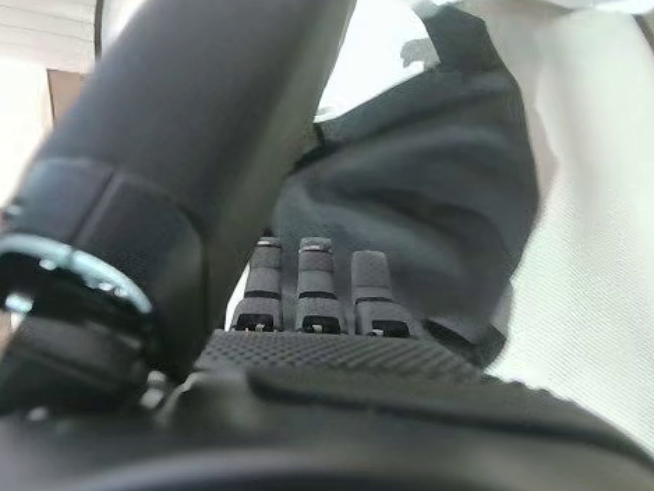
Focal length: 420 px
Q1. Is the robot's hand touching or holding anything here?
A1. Its fingers appear to be at or against the dark cloth.

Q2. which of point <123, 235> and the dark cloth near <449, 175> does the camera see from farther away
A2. The dark cloth near <449, 175>.

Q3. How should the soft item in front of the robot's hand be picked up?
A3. Pinch a fold and lift gently

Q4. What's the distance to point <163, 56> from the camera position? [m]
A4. ~0.050 metres.

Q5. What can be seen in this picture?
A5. Robot hand, dark cloth, white surfaces

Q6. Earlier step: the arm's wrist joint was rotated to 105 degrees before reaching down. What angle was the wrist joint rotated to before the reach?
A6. 105 degrees

